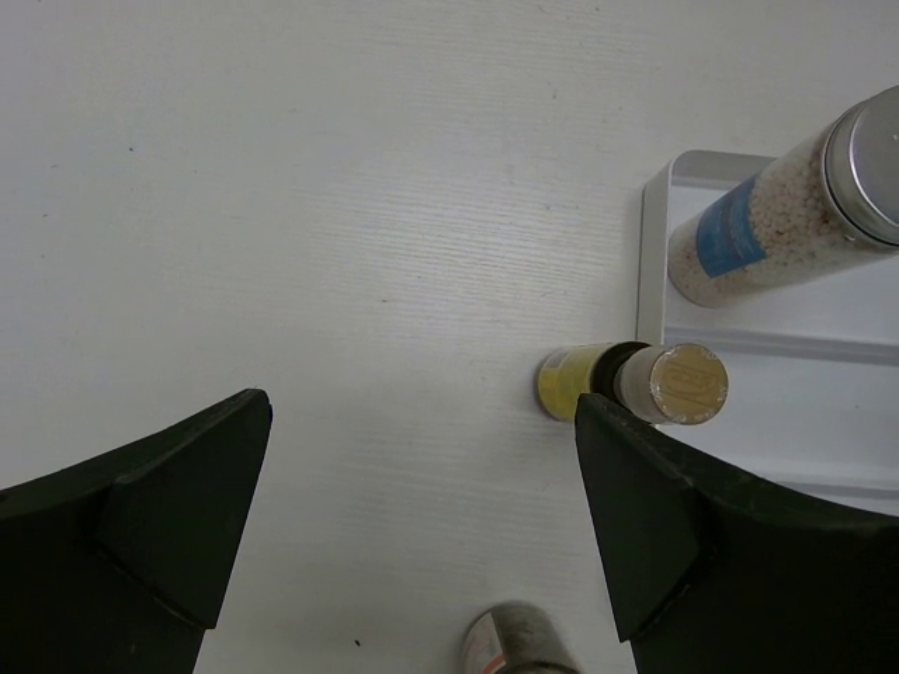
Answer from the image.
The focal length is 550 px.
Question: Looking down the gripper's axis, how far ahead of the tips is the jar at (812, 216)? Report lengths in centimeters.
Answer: 9.4 centimeters or so.

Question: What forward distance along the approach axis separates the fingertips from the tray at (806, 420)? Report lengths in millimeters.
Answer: That'd be 94 millimeters.

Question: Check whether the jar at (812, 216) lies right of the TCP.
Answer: Yep.

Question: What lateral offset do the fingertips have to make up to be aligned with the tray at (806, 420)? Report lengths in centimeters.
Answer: Roughly 22.9 centimeters right.

